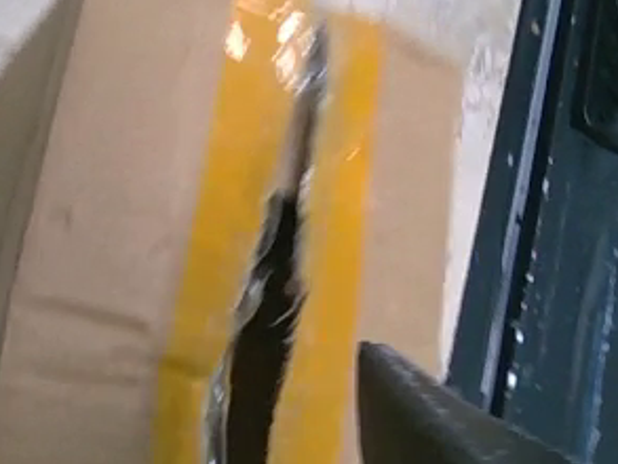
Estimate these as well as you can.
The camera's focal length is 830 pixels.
Looking at this photo, what's the depth of the point at (178, 171)?
Options: 277 millimetres | 117 millimetres | 425 millimetres | 180 millimetres
=> 180 millimetres
Would you say the point at (55, 406) or the point at (233, 163) is farther from the camera?
Options: the point at (55, 406) | the point at (233, 163)
=> the point at (233, 163)
Range to the point at (370, 74)?
Options: 449 millimetres | 221 millimetres
=> 221 millimetres
How much distance separates the camera from the point at (389, 412)?
Options: 585 millimetres | 271 millimetres | 126 millimetres
=> 126 millimetres
Does the camera see the point at (102, 102) from a shorter distance than the point at (382, 201)?
Options: Yes | No
=> Yes
What distance is there between the point at (382, 201) and the point at (389, 412)?
Options: 97 millimetres | 60 millimetres
=> 97 millimetres
